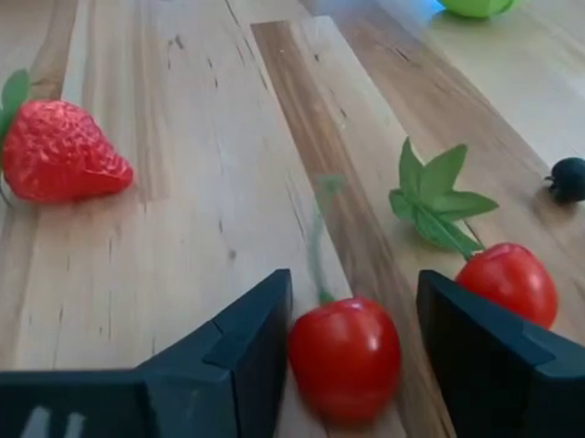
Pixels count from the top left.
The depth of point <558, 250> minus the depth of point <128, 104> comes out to -4.6 cm.
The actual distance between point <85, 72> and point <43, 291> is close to 10.5 cm.
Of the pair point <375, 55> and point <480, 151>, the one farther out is point <375, 55>.
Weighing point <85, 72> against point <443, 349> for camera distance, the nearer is point <443, 349>.
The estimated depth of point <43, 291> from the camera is 10.9 cm.
